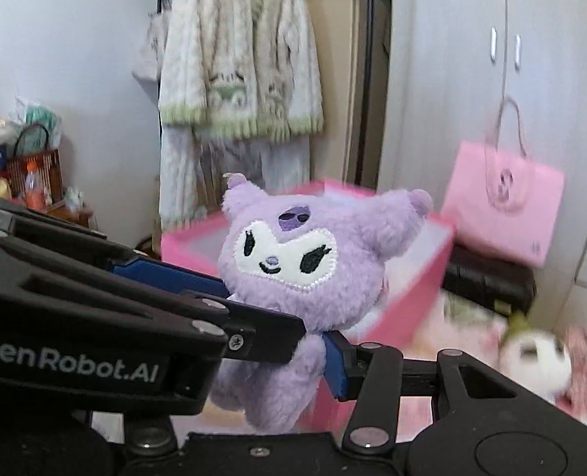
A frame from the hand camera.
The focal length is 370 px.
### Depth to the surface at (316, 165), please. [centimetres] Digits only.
139.3

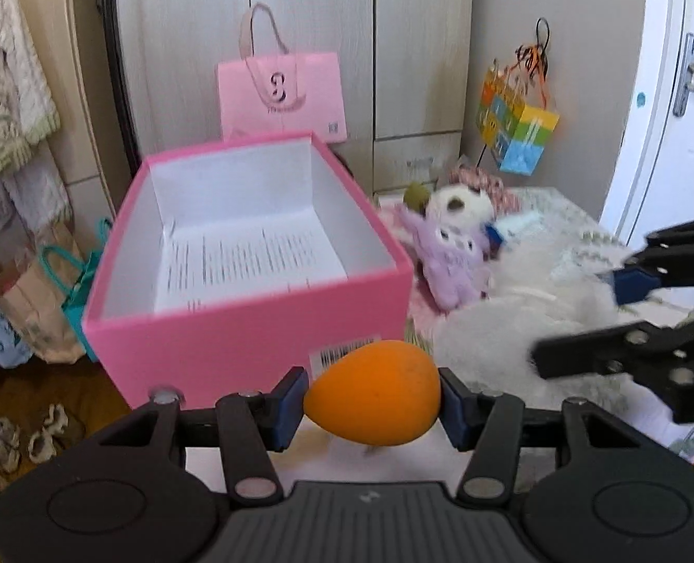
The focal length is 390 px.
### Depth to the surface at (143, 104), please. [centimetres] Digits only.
86.3

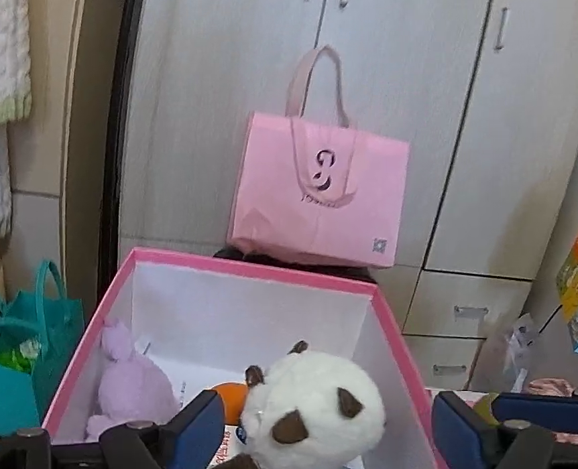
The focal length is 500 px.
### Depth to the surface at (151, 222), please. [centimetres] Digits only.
105.0

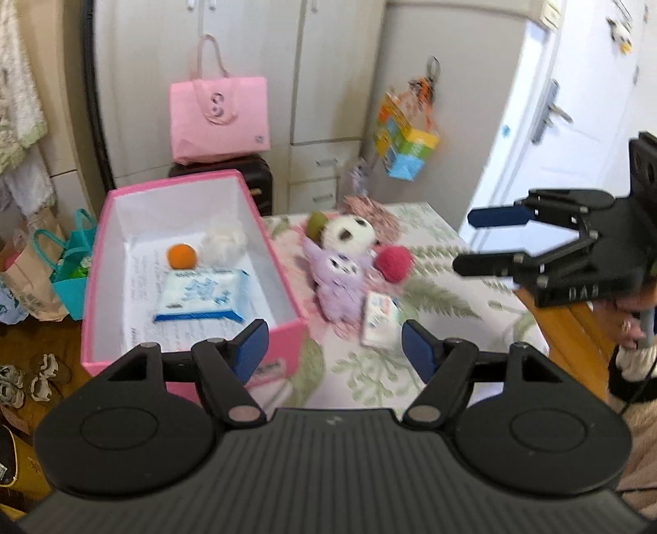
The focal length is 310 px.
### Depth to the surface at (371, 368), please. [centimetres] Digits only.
34.8

